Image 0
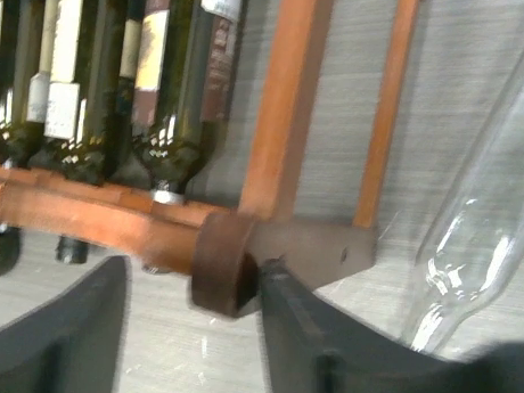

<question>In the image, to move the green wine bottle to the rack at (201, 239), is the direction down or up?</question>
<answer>Down</answer>
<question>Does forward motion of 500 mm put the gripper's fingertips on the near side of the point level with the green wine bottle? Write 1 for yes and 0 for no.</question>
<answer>0</answer>
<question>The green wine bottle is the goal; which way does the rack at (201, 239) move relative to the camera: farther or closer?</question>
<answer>Farther</answer>
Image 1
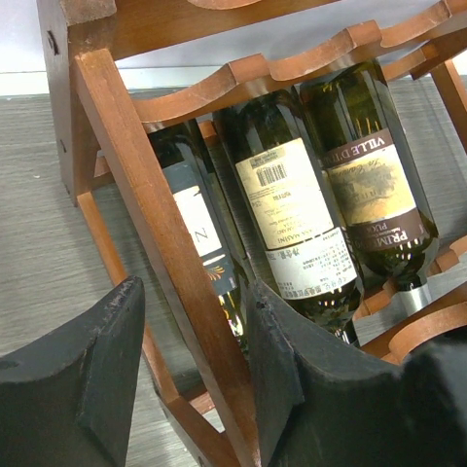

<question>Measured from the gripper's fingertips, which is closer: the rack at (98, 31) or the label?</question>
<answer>The rack</answer>
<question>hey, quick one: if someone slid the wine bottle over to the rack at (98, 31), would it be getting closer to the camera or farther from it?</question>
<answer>Closer</answer>
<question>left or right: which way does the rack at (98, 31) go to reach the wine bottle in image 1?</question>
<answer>Right</answer>
